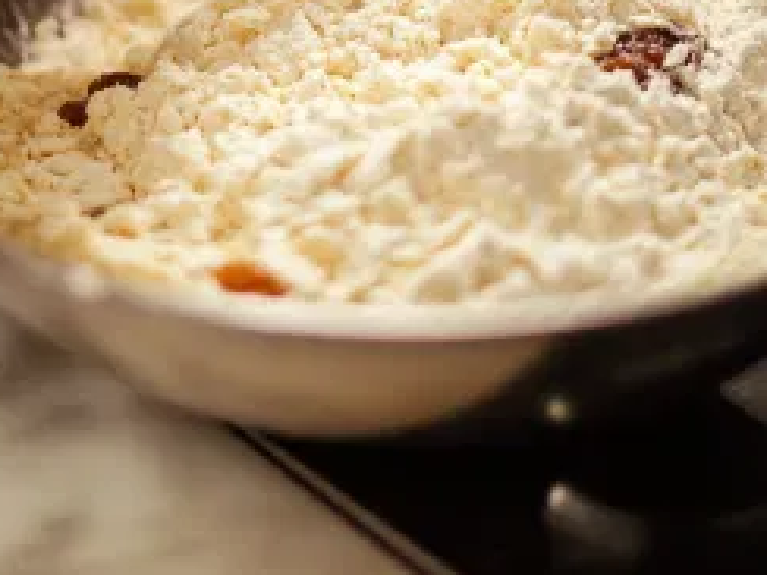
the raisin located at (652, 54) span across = 1.1 cm
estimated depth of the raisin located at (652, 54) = 58.8 cm
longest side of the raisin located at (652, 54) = 2.1 cm
